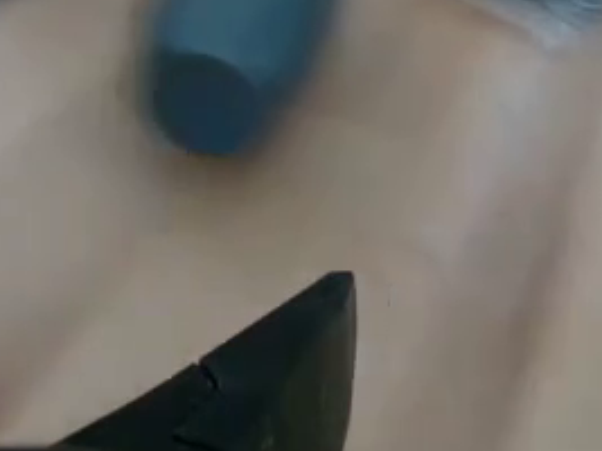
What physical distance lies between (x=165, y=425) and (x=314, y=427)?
0.023 meters

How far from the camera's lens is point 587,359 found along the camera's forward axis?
0.162 meters

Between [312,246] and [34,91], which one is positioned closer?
[312,246]

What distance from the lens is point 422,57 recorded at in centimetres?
22.7

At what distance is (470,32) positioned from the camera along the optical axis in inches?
9.36

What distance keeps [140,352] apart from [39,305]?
2.5cm

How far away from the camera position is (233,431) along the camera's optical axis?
0.213 feet

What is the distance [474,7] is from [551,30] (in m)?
0.028

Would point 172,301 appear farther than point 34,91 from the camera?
No

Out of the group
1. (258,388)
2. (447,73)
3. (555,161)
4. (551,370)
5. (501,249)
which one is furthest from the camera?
(447,73)

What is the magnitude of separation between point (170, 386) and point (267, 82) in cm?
10.0

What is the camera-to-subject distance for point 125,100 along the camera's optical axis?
20.8cm

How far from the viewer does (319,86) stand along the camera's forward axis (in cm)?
21.6

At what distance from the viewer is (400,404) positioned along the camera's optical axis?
15.5 cm

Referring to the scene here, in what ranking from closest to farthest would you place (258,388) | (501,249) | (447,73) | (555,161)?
(258,388) → (501,249) → (555,161) → (447,73)

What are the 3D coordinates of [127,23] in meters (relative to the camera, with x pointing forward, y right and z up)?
(0.228, -0.051, 0.061)

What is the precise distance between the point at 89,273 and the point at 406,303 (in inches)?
2.78

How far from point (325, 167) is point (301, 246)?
0.088 ft

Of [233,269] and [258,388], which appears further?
[233,269]

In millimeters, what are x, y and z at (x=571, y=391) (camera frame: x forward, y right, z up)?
(157, 59, -37)

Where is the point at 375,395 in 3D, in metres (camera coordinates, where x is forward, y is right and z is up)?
(0.156, 0.016, -0.035)

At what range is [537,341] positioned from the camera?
0.164m

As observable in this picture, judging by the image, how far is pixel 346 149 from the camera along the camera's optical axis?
0.656 feet
